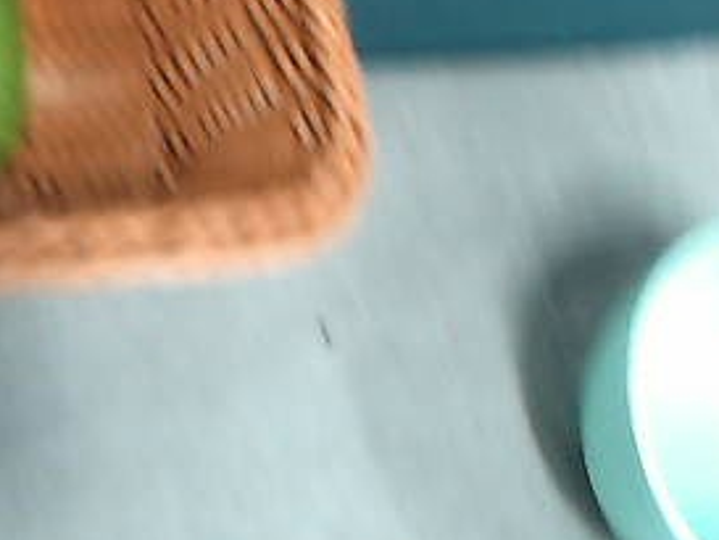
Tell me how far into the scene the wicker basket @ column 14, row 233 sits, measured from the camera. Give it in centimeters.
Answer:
26.3 centimeters
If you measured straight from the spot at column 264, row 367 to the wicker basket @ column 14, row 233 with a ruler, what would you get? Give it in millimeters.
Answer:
95 millimeters
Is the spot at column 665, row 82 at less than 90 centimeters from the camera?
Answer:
yes
